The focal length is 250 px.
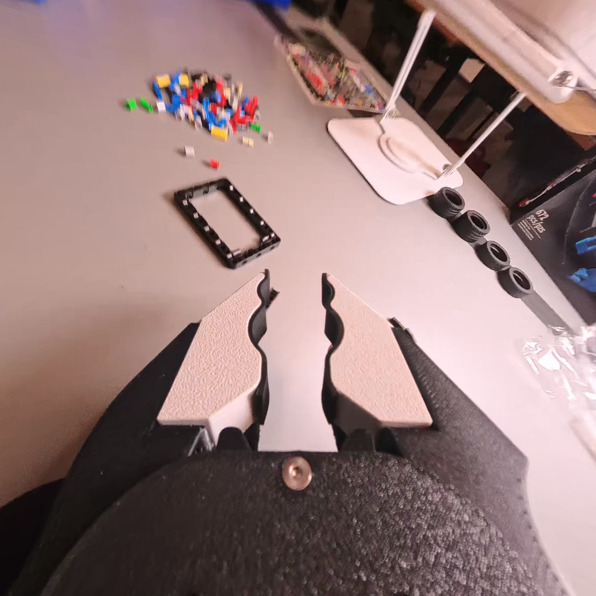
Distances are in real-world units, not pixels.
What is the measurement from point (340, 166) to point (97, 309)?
0.313 meters

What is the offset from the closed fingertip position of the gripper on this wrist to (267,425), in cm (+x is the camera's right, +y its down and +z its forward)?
(-2.1, 10.1, 1.7)

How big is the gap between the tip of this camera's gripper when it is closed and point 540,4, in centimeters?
32.5

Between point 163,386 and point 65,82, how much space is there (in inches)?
13.40

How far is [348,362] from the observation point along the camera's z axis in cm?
7.9

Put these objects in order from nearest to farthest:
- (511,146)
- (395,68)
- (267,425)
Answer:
1. (267,425)
2. (511,146)
3. (395,68)

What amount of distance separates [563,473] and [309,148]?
1.439ft

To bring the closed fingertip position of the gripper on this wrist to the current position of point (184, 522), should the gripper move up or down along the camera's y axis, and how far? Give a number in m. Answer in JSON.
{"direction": "down", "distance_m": 0.053}

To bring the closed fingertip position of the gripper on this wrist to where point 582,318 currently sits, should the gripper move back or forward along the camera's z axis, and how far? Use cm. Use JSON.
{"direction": "forward", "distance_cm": 21.9}

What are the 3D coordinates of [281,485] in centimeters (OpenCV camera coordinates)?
(-0.3, 3.6, 4.8)

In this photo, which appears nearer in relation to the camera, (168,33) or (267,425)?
(267,425)

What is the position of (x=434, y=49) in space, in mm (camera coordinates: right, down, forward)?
(757, -1379, 1387)

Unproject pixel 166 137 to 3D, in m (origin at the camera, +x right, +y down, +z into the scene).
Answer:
(-0.133, -0.162, 0.253)

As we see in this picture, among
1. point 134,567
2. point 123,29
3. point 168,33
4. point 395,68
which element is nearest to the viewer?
point 134,567

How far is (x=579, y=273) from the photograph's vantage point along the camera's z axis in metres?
0.366

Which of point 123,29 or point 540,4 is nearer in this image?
point 540,4

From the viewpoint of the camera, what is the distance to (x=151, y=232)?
0.203 metres

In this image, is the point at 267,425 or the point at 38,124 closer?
the point at 267,425

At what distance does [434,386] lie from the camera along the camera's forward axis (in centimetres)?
7.1

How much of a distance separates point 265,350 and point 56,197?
0.197 m

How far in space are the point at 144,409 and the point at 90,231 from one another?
0.609 feet

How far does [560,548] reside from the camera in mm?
199

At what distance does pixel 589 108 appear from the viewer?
0.229 metres

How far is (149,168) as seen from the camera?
230 millimetres

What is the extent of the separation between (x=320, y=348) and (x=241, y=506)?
0.545ft

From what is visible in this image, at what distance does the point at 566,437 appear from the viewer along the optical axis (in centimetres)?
25.4

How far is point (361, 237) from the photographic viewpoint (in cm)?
28.7
